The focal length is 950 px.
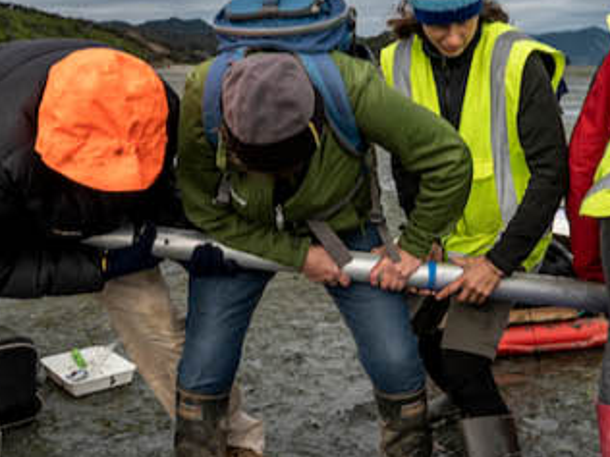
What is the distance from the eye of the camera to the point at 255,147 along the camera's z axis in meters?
2.93

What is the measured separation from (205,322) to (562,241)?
250 cm

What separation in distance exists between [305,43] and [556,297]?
4.57 ft

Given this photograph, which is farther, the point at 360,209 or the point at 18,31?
the point at 18,31

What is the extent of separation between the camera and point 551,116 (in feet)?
11.1

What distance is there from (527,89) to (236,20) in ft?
3.51

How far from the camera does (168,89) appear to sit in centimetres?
335

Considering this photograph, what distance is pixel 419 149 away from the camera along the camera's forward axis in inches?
127

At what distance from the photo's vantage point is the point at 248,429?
13.6ft

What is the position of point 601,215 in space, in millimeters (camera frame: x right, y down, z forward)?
(980, -45, 3053)

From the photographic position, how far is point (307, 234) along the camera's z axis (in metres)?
3.55

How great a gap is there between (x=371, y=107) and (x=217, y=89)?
51cm

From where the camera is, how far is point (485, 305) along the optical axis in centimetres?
361

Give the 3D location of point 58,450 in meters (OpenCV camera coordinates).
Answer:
(-1.18, 1.08, 4.75)

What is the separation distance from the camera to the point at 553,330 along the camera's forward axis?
5.93 metres

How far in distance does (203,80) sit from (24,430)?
8.61ft

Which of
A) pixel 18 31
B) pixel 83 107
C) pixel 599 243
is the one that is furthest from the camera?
pixel 18 31

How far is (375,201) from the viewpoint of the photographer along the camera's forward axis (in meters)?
3.68

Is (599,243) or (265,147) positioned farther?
(599,243)

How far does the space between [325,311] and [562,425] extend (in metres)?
2.51

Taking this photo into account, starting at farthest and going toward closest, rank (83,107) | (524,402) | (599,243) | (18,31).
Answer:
(18,31) > (524,402) > (599,243) > (83,107)

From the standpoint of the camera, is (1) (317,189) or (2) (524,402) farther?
(2) (524,402)

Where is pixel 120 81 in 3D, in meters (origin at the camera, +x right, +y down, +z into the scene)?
(-0.56, -0.45, 2.98)
